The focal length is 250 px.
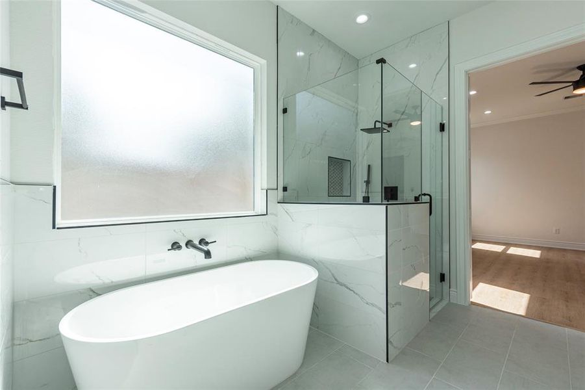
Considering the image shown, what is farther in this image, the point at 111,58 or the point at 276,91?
the point at 276,91

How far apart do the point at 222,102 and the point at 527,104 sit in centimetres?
572

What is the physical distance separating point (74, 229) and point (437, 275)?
2.95 m

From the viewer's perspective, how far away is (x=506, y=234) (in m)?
5.66

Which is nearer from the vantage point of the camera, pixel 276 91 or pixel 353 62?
pixel 276 91

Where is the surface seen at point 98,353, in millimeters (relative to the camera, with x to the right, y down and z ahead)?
(-710, 580, 926)

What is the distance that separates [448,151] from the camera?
2586 mm

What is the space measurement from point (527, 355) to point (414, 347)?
713 mm

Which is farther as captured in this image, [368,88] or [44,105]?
[368,88]

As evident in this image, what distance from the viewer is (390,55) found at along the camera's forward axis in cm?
306

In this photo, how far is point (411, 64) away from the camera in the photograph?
113 inches

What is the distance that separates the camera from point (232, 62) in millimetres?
2219

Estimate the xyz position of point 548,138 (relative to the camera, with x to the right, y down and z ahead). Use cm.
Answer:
(519, -115, 514)

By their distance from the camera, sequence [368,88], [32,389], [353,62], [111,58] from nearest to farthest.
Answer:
1. [32,389]
2. [111,58]
3. [368,88]
4. [353,62]

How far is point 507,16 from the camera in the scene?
89.7 inches

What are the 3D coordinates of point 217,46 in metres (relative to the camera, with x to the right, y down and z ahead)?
(-0.61, -1.20, 2.06)

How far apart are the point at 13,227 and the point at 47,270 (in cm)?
27

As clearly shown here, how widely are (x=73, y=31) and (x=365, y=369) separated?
2696mm

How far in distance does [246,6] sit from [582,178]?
6540mm

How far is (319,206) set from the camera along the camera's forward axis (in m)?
2.04

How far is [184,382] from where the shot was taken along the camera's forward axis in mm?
1088

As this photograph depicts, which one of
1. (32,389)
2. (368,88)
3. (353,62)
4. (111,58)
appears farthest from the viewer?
(353,62)

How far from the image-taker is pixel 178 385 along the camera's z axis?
1074 millimetres
